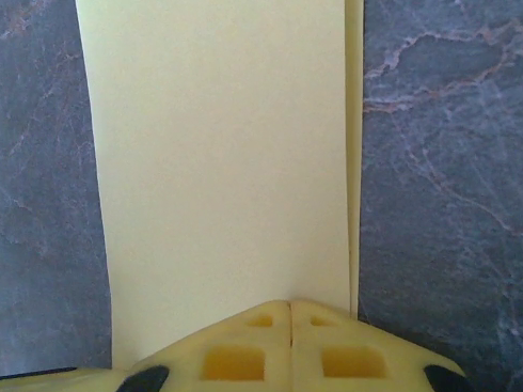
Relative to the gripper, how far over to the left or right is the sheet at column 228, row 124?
left: 1.3 centimetres
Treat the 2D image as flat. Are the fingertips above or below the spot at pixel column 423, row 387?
above
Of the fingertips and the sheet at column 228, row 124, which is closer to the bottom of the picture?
the fingertips
